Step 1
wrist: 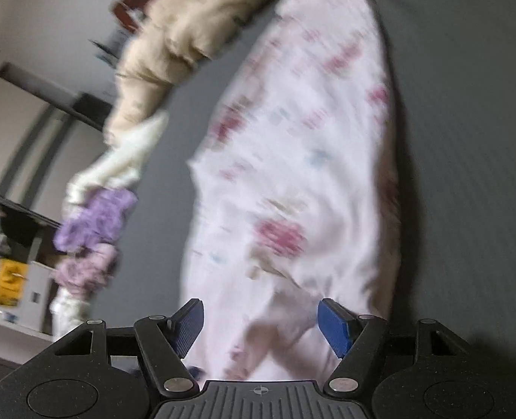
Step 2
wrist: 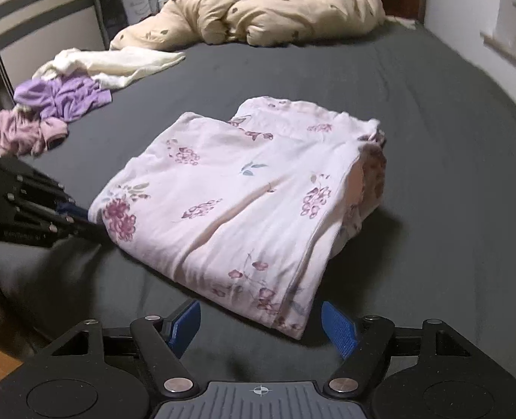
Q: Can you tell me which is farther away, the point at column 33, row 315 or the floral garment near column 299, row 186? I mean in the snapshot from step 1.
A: point at column 33, row 315
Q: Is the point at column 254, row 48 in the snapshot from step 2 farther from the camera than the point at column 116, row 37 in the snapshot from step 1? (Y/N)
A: N.
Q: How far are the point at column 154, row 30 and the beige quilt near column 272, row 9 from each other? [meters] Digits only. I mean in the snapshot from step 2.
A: 0.371
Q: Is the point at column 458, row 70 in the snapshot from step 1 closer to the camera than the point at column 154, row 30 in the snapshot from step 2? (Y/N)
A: Y.
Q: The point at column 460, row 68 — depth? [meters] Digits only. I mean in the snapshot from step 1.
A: 0.174
